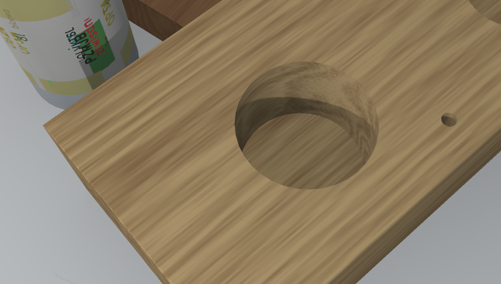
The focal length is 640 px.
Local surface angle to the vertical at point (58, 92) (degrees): 1
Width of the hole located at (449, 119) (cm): 0.5
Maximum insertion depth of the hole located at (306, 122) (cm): 3.9
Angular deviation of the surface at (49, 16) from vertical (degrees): 0
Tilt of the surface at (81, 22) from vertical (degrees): 0
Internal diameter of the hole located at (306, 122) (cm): 5.0
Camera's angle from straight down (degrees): 26
